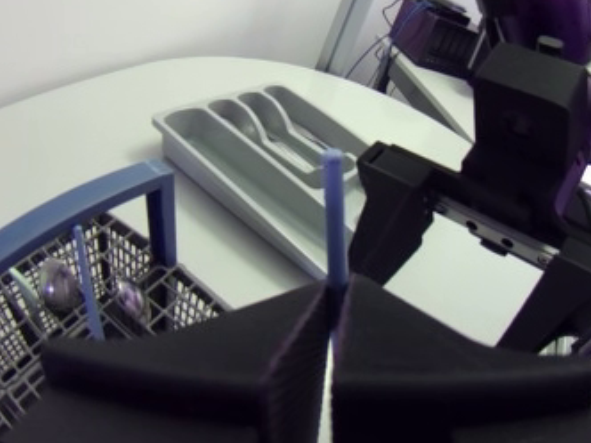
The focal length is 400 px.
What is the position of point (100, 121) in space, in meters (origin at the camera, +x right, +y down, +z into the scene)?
(-0.310, -0.146, 0.567)

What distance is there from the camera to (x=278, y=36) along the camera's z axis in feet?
3.581

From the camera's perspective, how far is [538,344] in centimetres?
12.7

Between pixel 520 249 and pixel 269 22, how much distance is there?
1033 millimetres

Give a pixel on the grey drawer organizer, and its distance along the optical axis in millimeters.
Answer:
[219, 132], 562 millimeters

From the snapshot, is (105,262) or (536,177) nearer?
(536,177)

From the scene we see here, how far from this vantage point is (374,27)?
1.399 meters

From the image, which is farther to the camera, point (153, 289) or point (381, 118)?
point (381, 118)

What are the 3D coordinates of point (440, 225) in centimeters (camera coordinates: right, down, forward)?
(23.2, 0.8, 62.1)

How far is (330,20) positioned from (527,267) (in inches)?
41.69

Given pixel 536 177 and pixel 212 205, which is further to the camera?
pixel 212 205

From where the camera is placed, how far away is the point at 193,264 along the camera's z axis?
43.7cm

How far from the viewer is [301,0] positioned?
1.063 m

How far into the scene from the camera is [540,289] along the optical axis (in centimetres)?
13.2

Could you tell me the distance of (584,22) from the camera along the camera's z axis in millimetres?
146

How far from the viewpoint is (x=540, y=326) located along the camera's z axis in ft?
0.418

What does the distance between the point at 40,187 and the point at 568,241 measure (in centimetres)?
53.4

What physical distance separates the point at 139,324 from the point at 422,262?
1.346ft
